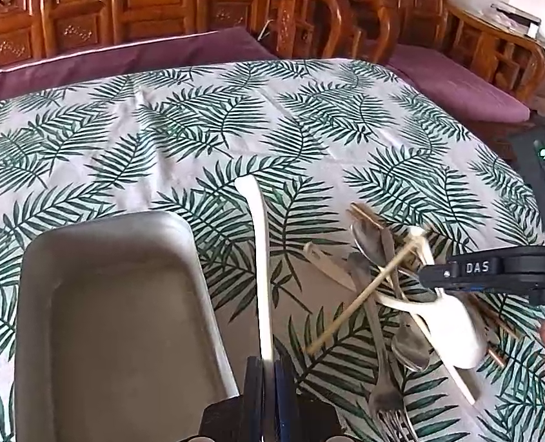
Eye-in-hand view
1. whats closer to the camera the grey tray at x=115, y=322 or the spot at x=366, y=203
For the grey tray at x=115, y=322 versus the spot at x=366, y=203, closer to the camera is the grey tray at x=115, y=322.
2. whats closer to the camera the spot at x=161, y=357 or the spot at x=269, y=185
For the spot at x=161, y=357 versus the spot at x=269, y=185, closer to the camera is the spot at x=161, y=357.
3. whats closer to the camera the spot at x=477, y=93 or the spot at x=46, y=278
For the spot at x=477, y=93 versus the spot at x=46, y=278, closer to the camera is the spot at x=46, y=278.
